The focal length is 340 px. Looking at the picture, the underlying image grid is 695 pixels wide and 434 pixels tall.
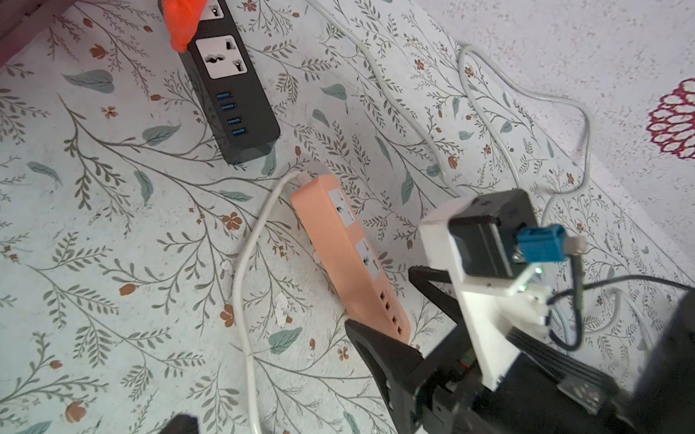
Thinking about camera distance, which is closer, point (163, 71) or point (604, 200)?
point (163, 71)

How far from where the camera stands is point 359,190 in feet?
1.182

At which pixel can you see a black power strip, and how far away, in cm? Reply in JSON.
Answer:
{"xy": [233, 107], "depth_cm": 29.1}

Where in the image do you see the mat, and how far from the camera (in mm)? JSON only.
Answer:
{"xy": [254, 304], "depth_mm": 285}

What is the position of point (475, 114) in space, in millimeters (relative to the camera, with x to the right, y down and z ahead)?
(169, -127, 474)

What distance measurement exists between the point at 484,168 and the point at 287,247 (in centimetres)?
28.8

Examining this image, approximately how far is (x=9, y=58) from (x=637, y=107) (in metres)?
0.728

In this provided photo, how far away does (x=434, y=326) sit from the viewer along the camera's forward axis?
0.362 meters

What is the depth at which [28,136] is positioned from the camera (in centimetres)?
24.3

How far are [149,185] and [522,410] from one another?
11.45 inches

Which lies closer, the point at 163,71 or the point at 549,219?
the point at 163,71

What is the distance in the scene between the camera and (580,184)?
541 mm

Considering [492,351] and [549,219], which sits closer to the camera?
[492,351]

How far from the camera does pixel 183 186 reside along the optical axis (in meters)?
0.283

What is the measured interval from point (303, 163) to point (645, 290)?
573mm

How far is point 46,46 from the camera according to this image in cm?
26.4

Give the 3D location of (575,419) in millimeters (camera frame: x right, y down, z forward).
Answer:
(108, 91, 163)

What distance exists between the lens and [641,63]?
1.575 ft

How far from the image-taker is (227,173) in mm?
303
